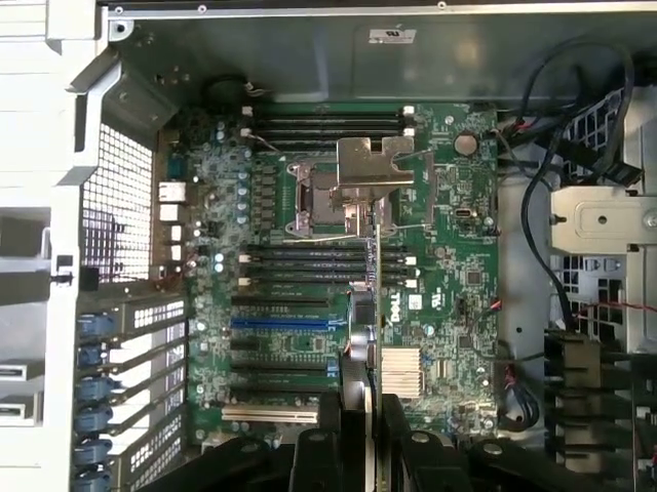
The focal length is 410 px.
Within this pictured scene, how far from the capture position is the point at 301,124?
0.381m

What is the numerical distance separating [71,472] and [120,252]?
0.141 meters

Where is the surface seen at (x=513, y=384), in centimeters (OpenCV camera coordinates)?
(16.9, 12.2, 36.4)

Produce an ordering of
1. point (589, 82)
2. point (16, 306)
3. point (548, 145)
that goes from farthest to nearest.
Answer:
point (16, 306) > point (548, 145) > point (589, 82)

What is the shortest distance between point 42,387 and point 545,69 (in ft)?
1.737

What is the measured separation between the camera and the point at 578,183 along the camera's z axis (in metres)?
0.325

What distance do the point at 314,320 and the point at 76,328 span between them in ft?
0.639

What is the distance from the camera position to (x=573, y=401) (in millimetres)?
295

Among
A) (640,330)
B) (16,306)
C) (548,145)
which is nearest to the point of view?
(640,330)

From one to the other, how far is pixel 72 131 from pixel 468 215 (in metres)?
0.314

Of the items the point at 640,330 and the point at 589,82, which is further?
the point at 589,82

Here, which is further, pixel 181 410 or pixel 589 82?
pixel 181 410

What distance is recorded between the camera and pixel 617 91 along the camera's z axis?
0.995 ft

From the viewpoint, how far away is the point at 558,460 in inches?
11.78

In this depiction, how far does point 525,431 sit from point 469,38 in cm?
33.1

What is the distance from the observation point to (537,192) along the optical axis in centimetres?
36.7

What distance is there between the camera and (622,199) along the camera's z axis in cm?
28.8

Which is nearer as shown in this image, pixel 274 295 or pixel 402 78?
pixel 402 78

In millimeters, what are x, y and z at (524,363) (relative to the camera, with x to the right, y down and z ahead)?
(181, 104, 369)

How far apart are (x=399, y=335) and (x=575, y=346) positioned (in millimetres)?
139

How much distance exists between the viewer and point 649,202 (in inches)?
11.26

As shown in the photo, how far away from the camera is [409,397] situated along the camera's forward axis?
36.1cm

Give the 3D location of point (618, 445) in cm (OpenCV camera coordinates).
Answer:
(21.0, 14.1, 28.9)
